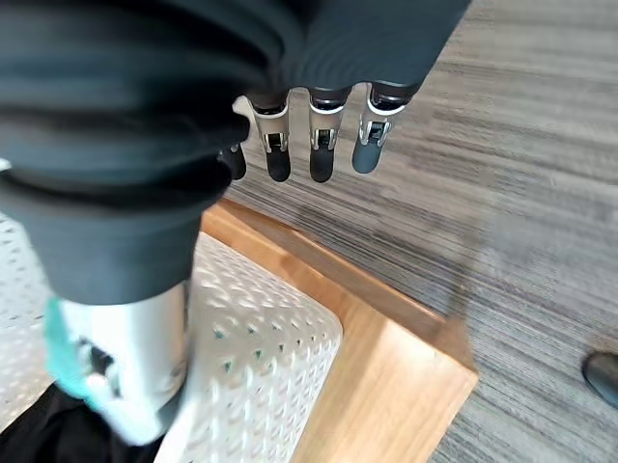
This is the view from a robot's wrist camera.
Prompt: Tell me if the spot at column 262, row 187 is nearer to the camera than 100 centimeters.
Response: Yes

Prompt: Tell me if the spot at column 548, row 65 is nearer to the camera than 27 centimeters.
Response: No

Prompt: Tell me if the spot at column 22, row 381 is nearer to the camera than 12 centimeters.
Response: No

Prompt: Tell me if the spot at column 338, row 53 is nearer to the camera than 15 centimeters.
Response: Yes

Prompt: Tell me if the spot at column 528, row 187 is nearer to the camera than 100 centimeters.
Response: Yes

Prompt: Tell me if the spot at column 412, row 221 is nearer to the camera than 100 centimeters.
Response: Yes

